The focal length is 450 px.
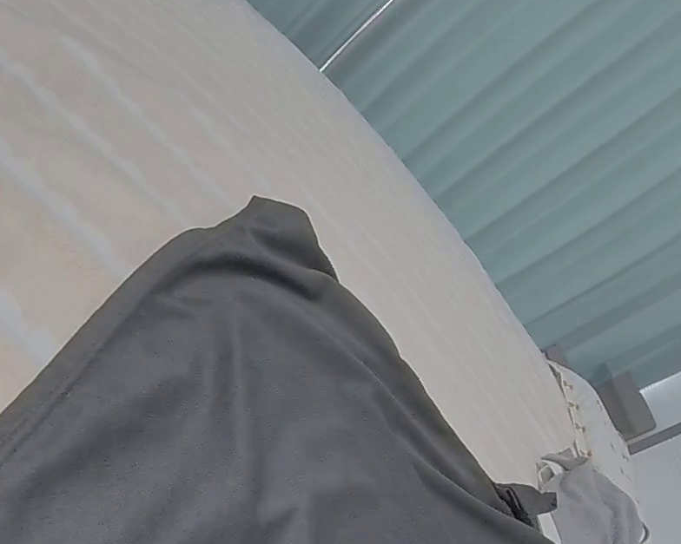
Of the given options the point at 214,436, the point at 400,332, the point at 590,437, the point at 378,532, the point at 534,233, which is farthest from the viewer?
the point at 534,233

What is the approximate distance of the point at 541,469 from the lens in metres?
0.70

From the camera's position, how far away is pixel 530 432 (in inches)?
30.84

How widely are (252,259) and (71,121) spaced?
158 millimetres

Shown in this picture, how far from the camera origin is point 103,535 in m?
0.12

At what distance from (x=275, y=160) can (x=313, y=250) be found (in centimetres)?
18.0

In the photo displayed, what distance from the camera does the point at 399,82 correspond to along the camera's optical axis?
1622 millimetres

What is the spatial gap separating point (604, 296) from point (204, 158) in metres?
1.79

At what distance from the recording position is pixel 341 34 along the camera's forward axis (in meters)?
1.60

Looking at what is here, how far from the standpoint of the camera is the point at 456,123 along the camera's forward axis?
5.357ft

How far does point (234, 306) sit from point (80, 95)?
0.20m

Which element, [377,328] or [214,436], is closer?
[214,436]

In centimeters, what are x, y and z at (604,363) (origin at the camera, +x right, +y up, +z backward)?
(113.6, -31.4, -186.1)

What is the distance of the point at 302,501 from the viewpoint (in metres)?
0.22

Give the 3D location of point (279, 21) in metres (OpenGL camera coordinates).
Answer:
(-0.168, 0.908, -1.611)

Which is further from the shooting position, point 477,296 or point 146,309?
point 477,296

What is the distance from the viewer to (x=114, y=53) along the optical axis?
1.293 feet

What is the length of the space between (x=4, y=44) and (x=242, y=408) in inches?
12.67

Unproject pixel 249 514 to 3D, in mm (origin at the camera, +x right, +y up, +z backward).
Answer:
(-38, -109, -182)

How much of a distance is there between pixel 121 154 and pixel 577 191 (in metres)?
1.67

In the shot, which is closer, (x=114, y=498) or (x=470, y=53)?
(x=114, y=498)

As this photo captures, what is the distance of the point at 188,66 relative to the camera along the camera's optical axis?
516 mm

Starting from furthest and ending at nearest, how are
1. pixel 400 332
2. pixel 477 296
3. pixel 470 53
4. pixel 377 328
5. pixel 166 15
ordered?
1. pixel 470 53
2. pixel 477 296
3. pixel 166 15
4. pixel 400 332
5. pixel 377 328
